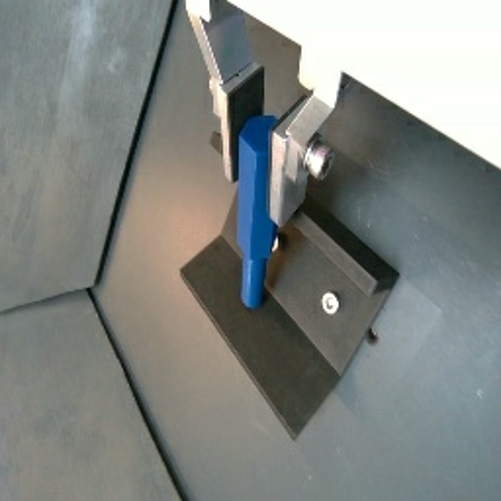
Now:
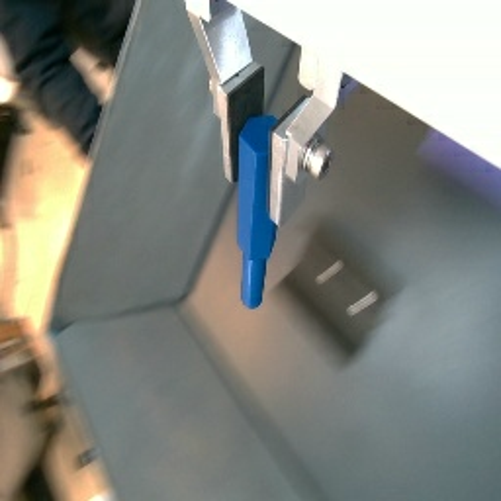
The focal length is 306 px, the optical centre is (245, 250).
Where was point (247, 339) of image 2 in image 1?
[164, 354]
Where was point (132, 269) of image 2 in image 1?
[13, 247]
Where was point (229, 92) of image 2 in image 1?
moved
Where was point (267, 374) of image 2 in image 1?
[188, 414]
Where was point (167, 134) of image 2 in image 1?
[29, 30]
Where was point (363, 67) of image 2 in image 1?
on the gripper
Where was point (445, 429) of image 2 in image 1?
out of view
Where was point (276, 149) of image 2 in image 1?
moved
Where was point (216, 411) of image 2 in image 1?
[113, 467]
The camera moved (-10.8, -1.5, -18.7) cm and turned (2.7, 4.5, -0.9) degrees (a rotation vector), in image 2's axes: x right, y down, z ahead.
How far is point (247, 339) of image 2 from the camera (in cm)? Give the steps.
Same point in image 1: (164, 354)
Lens distortion: small, but non-square pixels can throw off triangulation
Depth ≈ 47.8 cm
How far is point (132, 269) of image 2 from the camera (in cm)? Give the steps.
Same point in image 1: (13, 247)
Lens distortion: small
With the camera's turn undone = (13, 247) rotated by (-2.7, -4.5, 0.9) degrees = (-27, 258)
Shift in x = -27 − 132 = -159 px
Pixels from centre = -27 − 245 = -272 px
Depth = (focal length × move right − pixels from centre × move ahead) / shift = (306 × (-10.8) − (-272) × (-18.7)) / (-159) = (-3304.8 − 5086.4) / (-159) = -8391.2 / (-159) = 52.8 cm
